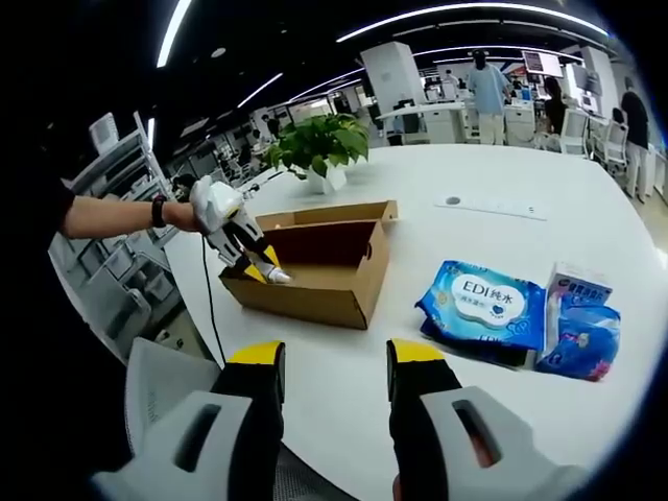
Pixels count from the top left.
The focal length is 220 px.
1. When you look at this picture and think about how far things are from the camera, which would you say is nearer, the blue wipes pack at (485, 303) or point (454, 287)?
The blue wipes pack at (485, 303)
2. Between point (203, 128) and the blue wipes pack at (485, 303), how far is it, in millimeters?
6556 mm
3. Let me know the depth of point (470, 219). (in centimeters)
41.9 cm
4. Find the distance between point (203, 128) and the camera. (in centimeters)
452.5 cm
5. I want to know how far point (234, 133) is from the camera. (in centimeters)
505.0 cm
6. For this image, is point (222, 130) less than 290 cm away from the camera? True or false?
False
